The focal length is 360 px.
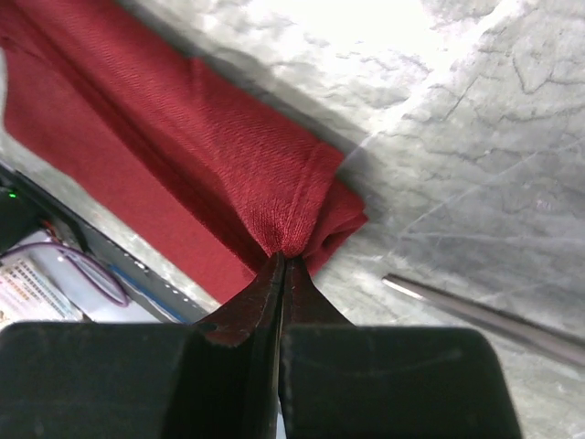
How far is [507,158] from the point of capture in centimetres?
10.2

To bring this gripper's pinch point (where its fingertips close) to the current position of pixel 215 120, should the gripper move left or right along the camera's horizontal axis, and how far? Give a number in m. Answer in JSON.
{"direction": "left", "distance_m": 0.028}

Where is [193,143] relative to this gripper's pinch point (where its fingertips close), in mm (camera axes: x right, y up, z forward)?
(-43, 52, 13)

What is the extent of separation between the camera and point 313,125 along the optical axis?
0.135 m

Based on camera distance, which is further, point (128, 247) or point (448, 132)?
point (128, 247)

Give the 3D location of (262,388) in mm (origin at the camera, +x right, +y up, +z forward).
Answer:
(-6, -29, 61)

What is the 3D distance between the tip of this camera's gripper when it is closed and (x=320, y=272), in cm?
4.6

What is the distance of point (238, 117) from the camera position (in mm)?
138

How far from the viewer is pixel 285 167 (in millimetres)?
134

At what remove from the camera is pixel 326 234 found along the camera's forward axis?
142mm

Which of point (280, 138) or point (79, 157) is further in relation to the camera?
point (79, 157)

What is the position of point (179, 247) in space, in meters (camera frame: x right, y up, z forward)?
(-0.083, -0.021, 0.248)

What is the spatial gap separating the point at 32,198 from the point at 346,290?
436mm

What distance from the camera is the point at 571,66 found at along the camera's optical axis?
8.2 cm

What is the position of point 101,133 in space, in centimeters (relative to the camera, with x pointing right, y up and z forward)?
(-12.6, 5.3, 22.7)

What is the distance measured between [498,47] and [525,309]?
0.305ft

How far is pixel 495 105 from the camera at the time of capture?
0.095m

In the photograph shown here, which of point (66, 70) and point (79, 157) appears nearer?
point (66, 70)

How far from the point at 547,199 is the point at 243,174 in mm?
102

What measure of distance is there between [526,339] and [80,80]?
0.246 metres

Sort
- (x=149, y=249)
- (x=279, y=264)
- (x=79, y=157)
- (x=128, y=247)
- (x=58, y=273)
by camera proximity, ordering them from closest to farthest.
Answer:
(x=279, y=264) → (x=79, y=157) → (x=149, y=249) → (x=128, y=247) → (x=58, y=273)

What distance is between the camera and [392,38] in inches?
3.94

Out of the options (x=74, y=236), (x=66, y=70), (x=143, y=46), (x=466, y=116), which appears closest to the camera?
(x=466, y=116)

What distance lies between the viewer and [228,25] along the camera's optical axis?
0.129m

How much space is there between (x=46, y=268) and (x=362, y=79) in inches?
35.09

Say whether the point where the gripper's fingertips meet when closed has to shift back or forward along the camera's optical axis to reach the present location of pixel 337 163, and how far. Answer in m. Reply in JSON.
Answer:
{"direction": "back", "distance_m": 0.018}

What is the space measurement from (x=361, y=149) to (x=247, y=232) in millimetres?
85
